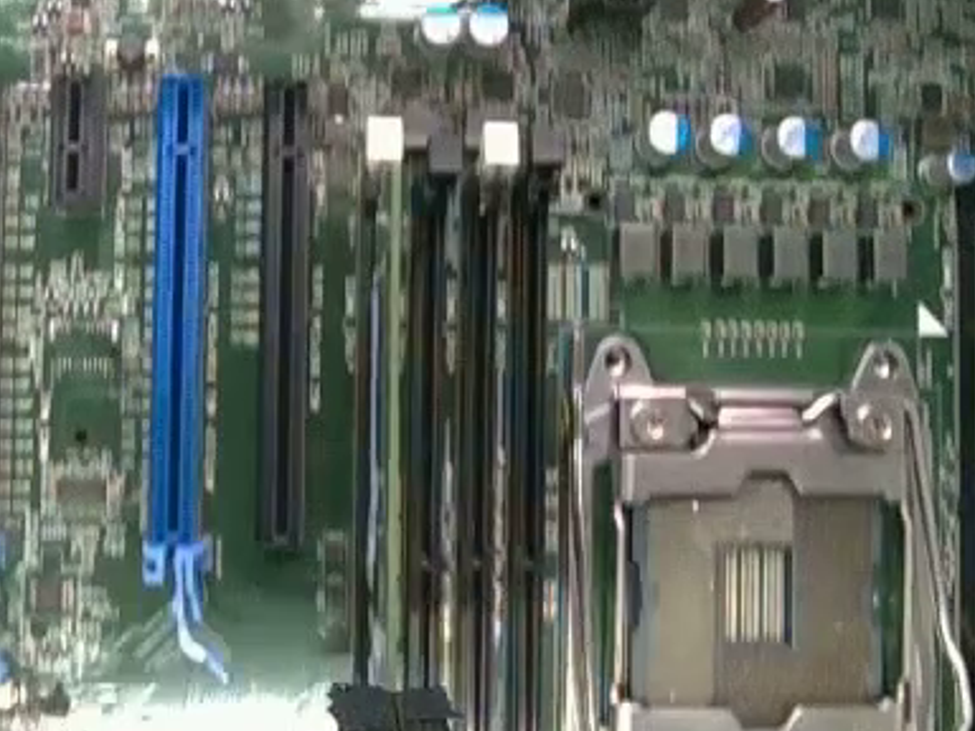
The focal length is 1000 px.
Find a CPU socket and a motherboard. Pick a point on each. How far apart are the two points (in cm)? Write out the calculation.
CPU socket: at (788, 668), depth ≈ 19.9 cm
Motherboard: at (196, 310), depth ≈ 19.6 cm
Gap in the image plane ≈ 13.8 cm
Depth gap = 19.9 - 19.6 = 0.3 cm
Total distance = √(gap in the image plane² + depth gap²) = √(13.8² + 0.3²) = 13.8 cm
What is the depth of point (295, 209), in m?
0.196
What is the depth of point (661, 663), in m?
0.198
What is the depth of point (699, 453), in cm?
19.5
